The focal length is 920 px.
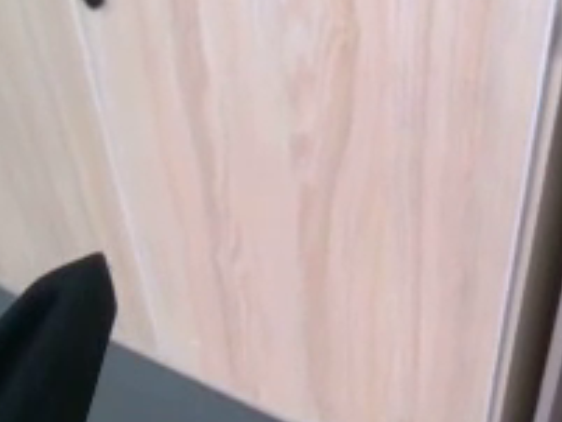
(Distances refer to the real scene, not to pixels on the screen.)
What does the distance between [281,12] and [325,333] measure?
0.344 meters

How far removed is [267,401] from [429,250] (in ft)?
1.217

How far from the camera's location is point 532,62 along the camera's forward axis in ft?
2.014

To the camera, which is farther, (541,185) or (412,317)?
(412,317)

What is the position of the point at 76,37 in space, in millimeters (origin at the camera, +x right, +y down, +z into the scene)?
(-175, -147, 848)

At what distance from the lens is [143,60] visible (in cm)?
81.7

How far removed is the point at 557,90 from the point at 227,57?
0.271 meters

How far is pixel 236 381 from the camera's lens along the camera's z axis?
41.81 inches

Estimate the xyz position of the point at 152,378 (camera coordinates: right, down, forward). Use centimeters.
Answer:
(-16.4, 22.1, 119.3)

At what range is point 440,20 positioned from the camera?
0.634m

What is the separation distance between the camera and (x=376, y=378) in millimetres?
915

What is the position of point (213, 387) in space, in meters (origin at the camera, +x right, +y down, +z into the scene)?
(-0.078, 0.214, 1.093)

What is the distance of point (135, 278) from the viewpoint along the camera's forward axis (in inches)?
40.81

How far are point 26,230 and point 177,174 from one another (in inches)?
11.69

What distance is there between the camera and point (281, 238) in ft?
2.833

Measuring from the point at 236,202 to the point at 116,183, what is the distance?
15.1cm

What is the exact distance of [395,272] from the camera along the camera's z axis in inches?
31.68

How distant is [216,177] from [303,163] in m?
0.108

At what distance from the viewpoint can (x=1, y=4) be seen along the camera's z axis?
2.876 ft
